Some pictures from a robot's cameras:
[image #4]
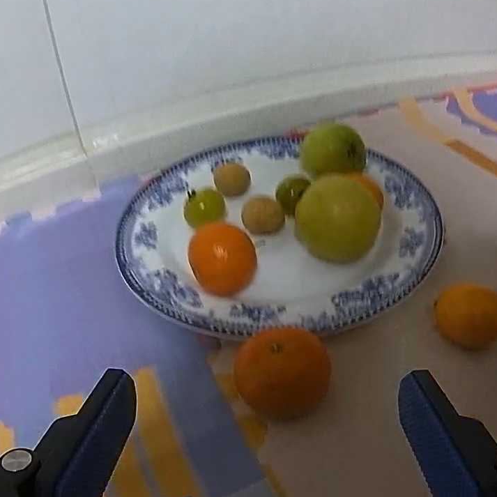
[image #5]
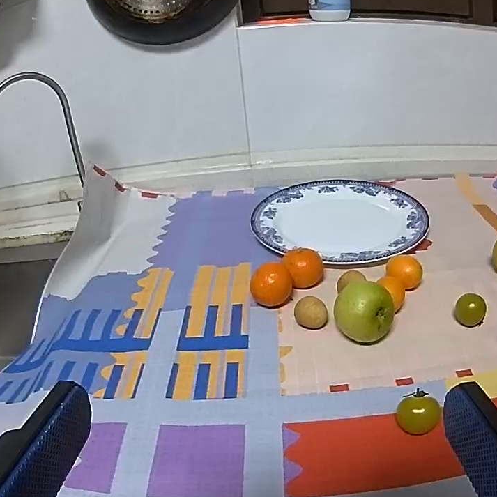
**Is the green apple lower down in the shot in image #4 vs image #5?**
no

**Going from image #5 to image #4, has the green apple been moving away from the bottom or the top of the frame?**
the bottom

